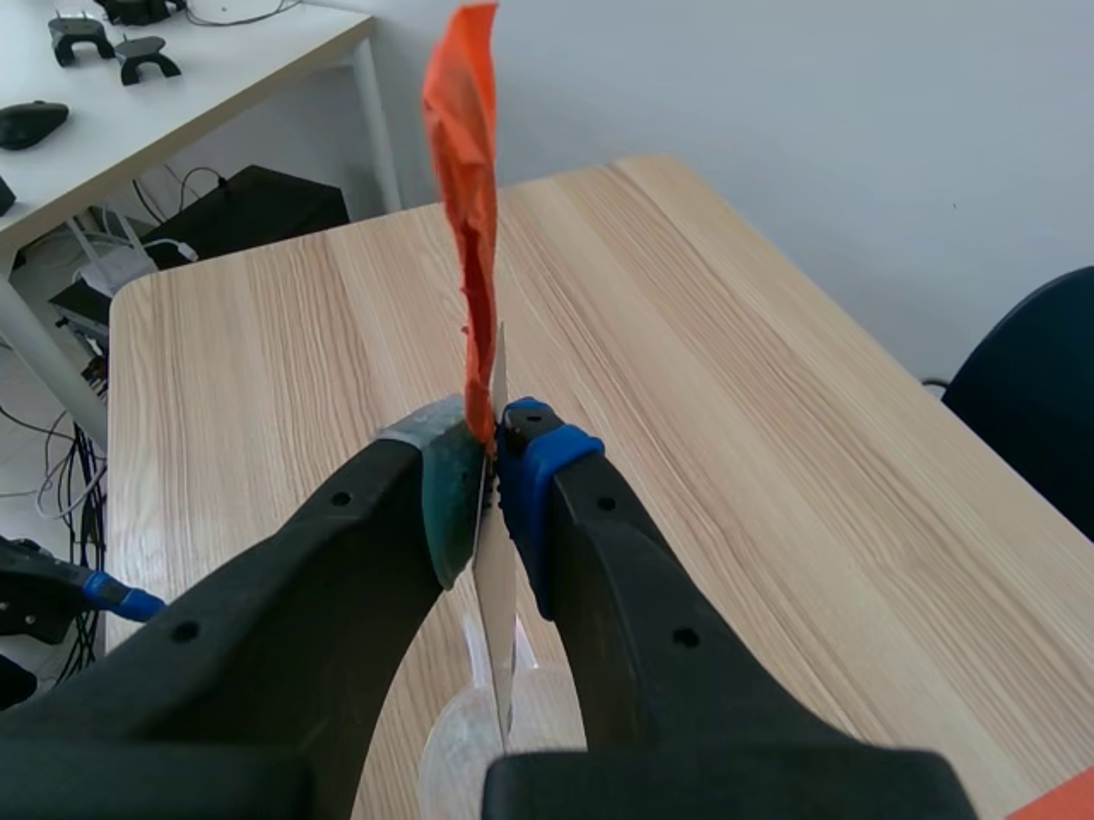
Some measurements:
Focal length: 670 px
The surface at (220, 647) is 34 centimetres above the table.
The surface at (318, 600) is 33 centimetres above the table.
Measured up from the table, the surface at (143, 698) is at 35 centimetres.
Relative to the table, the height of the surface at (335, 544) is 33 centimetres.
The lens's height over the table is 40 centimetres.
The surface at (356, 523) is 33 centimetres above the table.
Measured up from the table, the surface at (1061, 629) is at 0 centimetres.
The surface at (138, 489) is 0 centimetres above the table.
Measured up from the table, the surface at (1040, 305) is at 4 centimetres.
